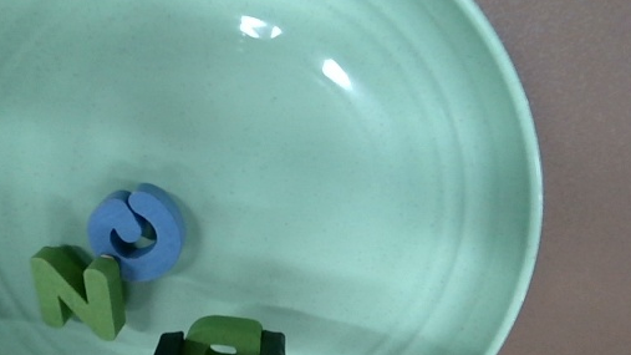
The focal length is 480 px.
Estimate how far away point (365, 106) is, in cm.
14.8
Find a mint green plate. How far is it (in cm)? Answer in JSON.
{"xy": [248, 47], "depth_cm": 14.5}
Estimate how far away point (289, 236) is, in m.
0.161
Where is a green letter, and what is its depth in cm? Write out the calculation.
Position in the image: (69, 288)
Endpoints: (34, 281), (122, 301)
Span in pixels = √((122 - 34)² + (301 - 281)²) = 90 px
Actual span ≈ 3.0 cm
Distance = focal length · actual span / span in pixels = 480 · 3.0 / 90 = 16.0 cm
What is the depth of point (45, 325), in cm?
16.8
